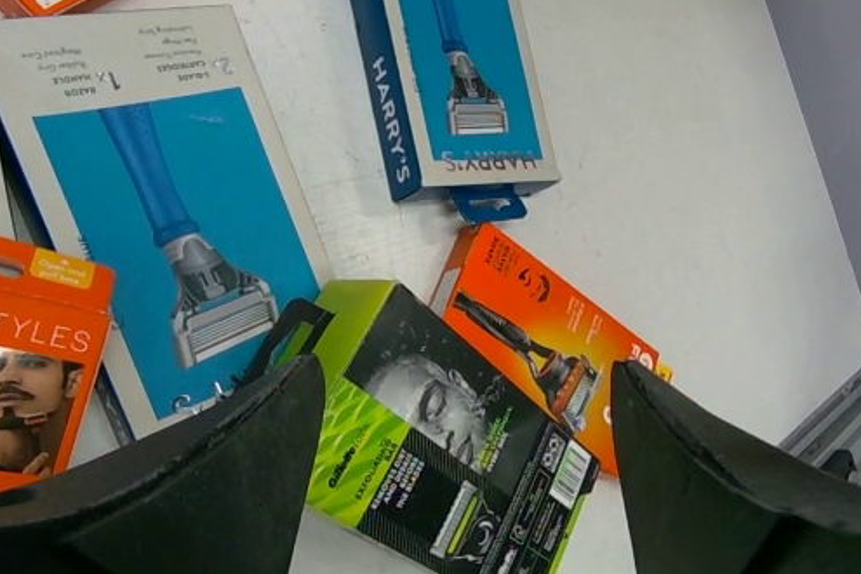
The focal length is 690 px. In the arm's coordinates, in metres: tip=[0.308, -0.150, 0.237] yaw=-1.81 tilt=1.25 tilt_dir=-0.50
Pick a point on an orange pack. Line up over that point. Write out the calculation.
Orange pack: pixel (26, 317)
Spot straight below the gripper: (196, 426)
Error right in the picture ≈ -0.077 m
Error up in the picture ≈ 0.029 m
Picture right, in the arm's axes = (cos(yaw), sin(yaw)) = (cos(-1.81), sin(-1.81)) = (-0.237, -0.972)
Picture up, in the arm's axes = (-sin(yaw), cos(yaw)) = (0.972, -0.237)
Move = error right · picture right + error up · picture up = -0.077 · (-0.237, -0.972) + 0.029 · (0.972, -0.237) = (0.046, 0.068) m
Goal = tip + move = (0.308, -0.150) + (0.046, 0.068) = (0.354, -0.082) m
Distance to move = √(0.046² + 0.068²) = 0.082 m
Already lined up (within 0.02 m)? 0.082 ≥ 0.02, so no
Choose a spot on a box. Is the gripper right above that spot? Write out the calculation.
Box: pixel (454, 93)
Spot straight below the gripper: (196, 426)
Error right in the picture ≈ 0.113 m
Error up in the picture ≈ 0.202 m
Picture right, in the arm's axes = (cos(yaw), sin(yaw)) = (cos(-1.81), sin(-1.81)) = (-0.237, -0.972)
Picture up, in the arm's axes = (-sin(yaw), cos(yaw)) = (0.972, -0.237)
Move = error right · picture right + error up · picture up = 0.113 · (-0.237, -0.972) + 0.202 · (0.972, -0.237) = (0.170, -0.158) m
Goal = tip + move = (0.308, -0.150) + (0.170, -0.158) = (0.478, -0.308) m
Distance to move = √(0.170² + (-0.158)²) = 0.232 m
Lined up (within 0.02 m)? 0.232 ≥ 0.02, so no
